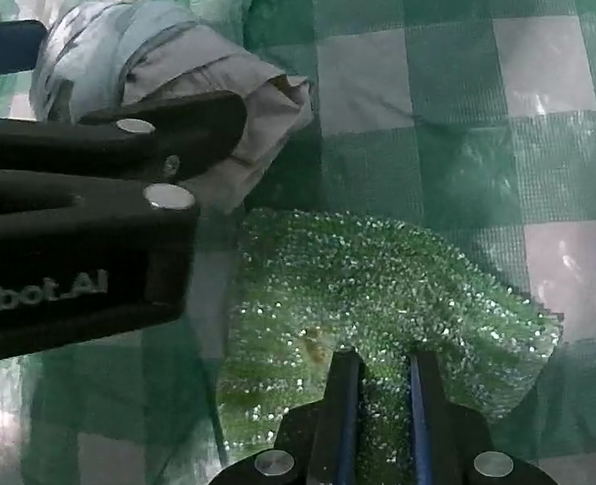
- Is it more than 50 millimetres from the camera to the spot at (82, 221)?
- Yes.
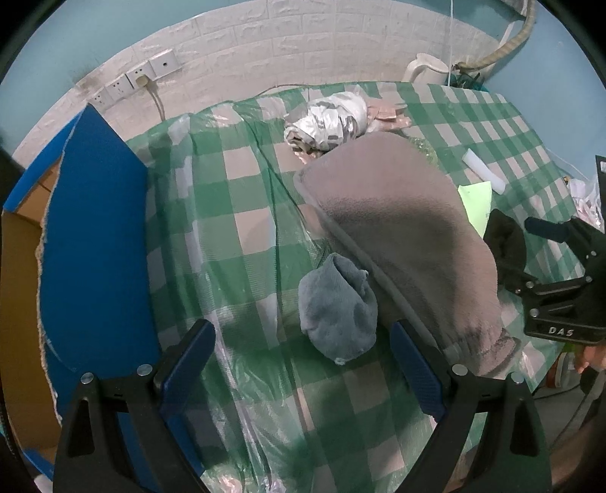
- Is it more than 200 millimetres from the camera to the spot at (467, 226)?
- No.
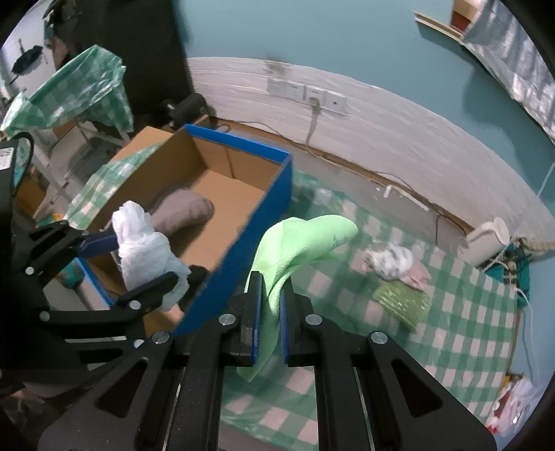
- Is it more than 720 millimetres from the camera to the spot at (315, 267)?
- No.
